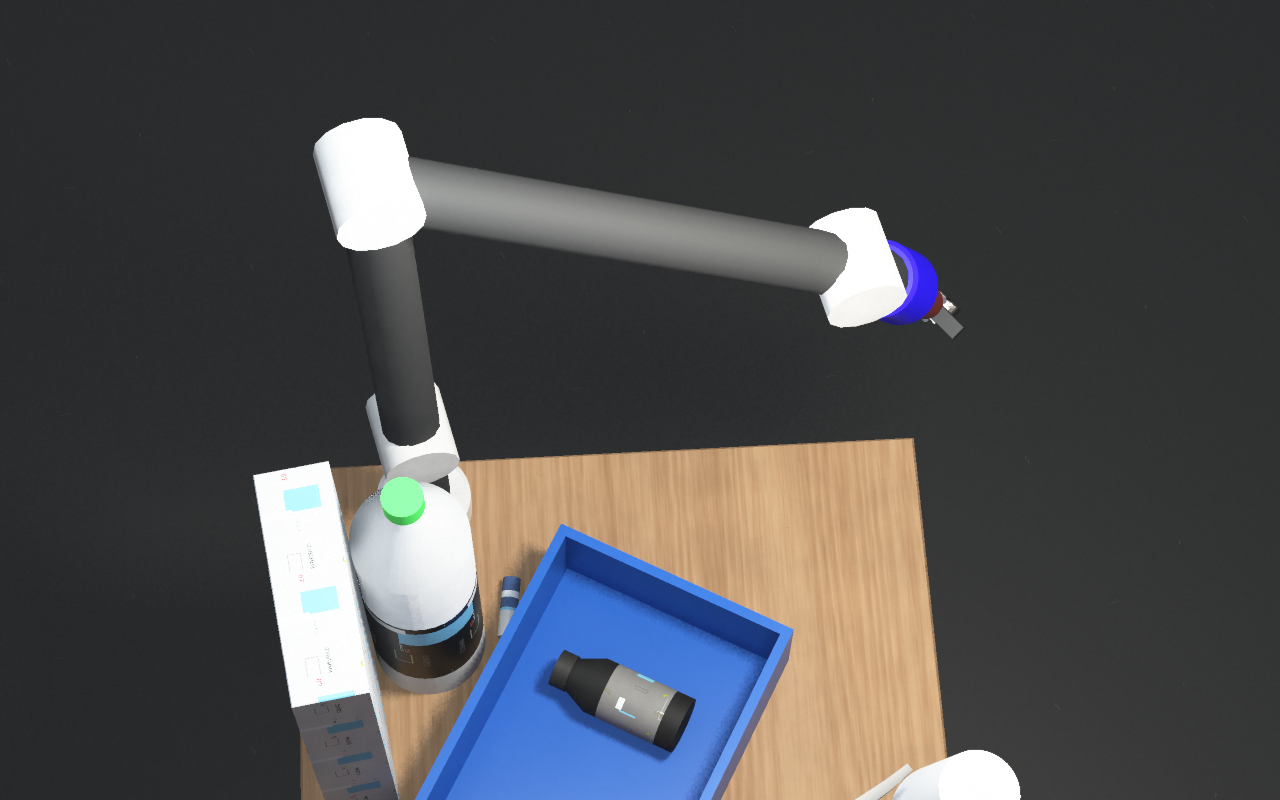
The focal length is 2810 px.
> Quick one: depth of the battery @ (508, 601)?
7.3 feet
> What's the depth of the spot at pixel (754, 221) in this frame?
6.2 feet
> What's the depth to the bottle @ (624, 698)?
7.1 feet
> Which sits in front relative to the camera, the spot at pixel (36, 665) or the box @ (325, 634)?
the box @ (325, 634)
